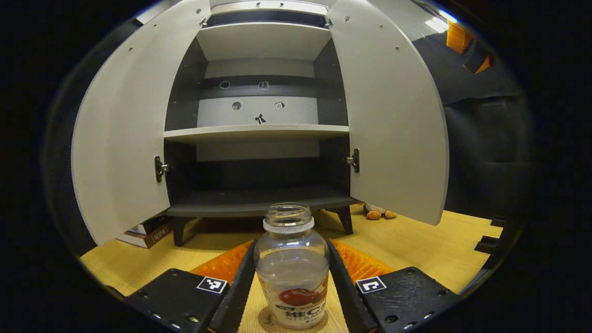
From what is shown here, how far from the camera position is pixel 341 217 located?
40.0 centimetres

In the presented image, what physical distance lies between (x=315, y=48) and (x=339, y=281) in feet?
2.426

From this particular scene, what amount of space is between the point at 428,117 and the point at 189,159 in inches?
23.87

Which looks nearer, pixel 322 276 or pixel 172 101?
pixel 322 276

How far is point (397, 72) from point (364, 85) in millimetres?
108

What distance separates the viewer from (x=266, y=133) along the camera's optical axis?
380 millimetres

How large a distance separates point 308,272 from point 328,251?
0.030 meters

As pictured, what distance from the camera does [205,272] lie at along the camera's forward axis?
0.078m

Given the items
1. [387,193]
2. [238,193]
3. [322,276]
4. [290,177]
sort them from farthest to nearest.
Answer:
[290,177] > [238,193] > [387,193] > [322,276]

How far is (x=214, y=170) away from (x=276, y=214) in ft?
1.674

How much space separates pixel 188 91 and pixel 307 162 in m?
0.509

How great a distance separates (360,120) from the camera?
0.337m

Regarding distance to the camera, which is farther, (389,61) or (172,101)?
(172,101)

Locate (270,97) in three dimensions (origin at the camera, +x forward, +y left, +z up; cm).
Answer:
(58.1, 9.6, 29.7)

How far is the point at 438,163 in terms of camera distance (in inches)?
6.34

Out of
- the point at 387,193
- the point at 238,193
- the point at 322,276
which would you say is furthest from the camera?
the point at 238,193

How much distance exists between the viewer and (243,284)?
0.256ft

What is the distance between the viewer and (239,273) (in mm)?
83

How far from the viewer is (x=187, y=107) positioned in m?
0.407

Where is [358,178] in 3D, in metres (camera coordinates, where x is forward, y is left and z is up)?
(0.355, -0.141, -0.029)

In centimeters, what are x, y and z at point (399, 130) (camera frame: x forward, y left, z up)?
(23.2, -17.0, 6.8)

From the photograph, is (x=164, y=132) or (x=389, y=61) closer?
(x=389, y=61)

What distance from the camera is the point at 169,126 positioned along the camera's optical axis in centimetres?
30.2
